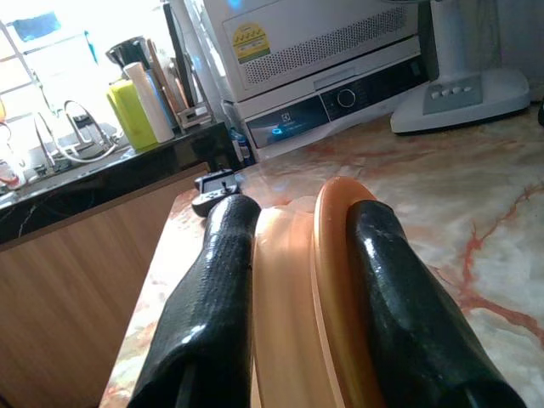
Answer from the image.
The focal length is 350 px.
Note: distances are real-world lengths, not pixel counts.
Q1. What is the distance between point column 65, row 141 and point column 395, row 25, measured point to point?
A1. About 124.2 cm.

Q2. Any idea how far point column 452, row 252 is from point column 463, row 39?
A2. About 53.0 cm.

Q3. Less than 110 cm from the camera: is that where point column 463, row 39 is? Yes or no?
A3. Yes.

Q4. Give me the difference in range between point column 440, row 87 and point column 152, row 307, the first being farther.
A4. About 23.7 cm.

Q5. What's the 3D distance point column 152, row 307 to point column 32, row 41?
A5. About 129.2 cm.

